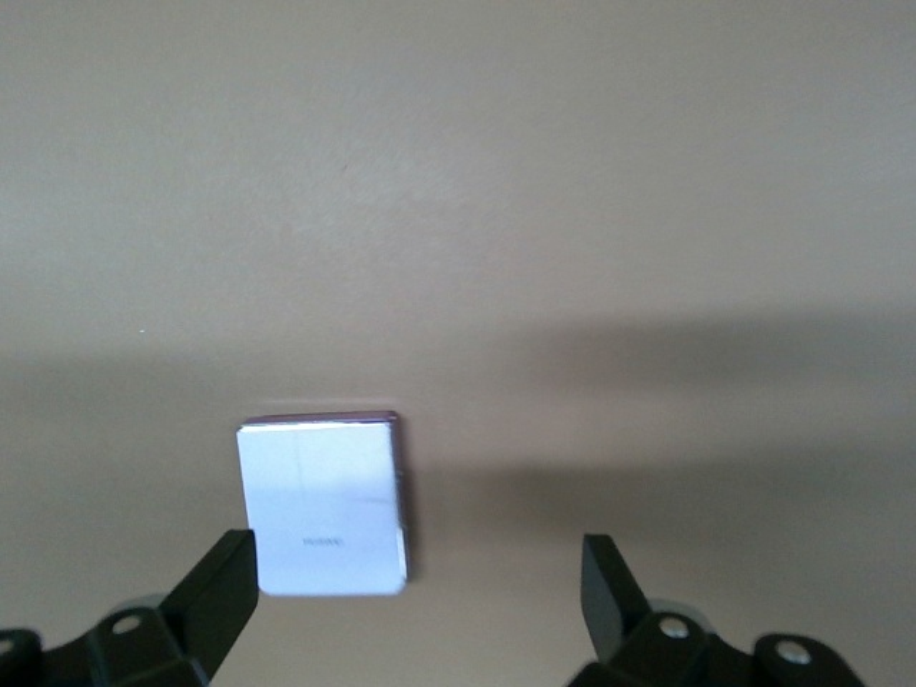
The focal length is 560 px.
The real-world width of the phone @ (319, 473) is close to 75 mm.
